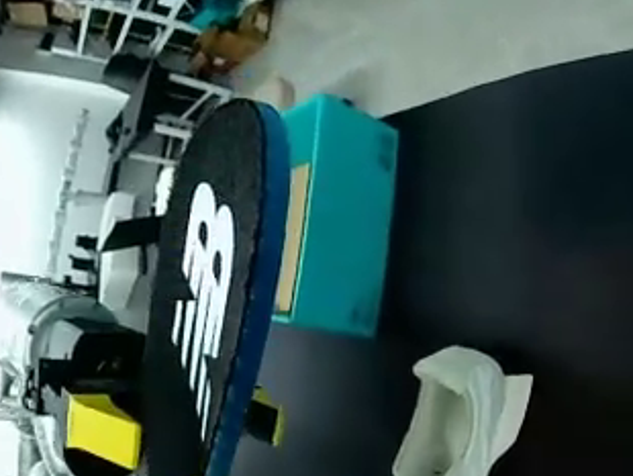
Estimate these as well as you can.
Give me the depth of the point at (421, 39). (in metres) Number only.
1.78
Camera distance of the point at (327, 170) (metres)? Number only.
0.53
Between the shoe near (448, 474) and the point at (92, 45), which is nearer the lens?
shoe near (448, 474)
